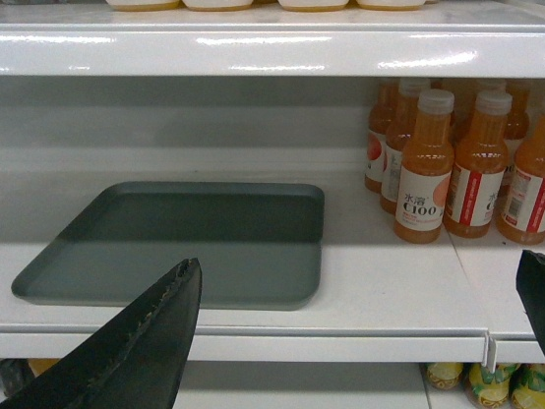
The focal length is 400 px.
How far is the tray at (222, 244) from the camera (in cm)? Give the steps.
True size ≈ 34.5 cm
Opposite edges: (52, 241), (320, 247)
Size in pixels = √((320 - 52)² + (247 - 241)²) = 268 px
Distance = focal length × true size / size in pixels = 400 × 34.5 / 268 = 51.5 cm
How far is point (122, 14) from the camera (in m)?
0.31
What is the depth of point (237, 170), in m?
0.69
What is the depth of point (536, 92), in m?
0.55
